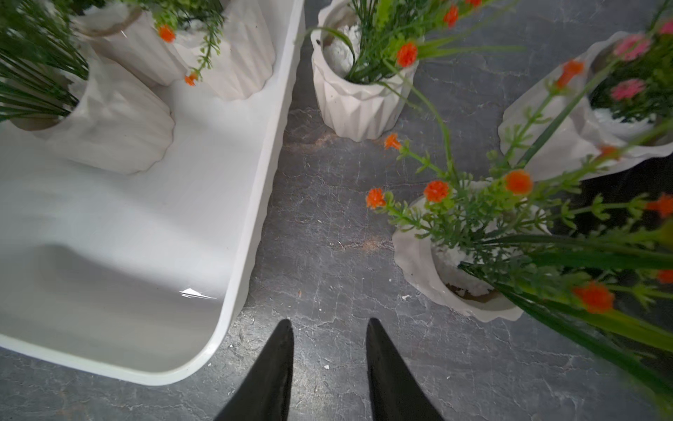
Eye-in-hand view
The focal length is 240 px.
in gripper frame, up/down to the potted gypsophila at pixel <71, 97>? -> Up 3.0 inches.
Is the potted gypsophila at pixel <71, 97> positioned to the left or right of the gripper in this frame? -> Left.
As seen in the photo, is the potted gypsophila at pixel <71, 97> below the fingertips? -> No.
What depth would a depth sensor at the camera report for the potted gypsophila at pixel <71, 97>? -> About 7.2 inches.
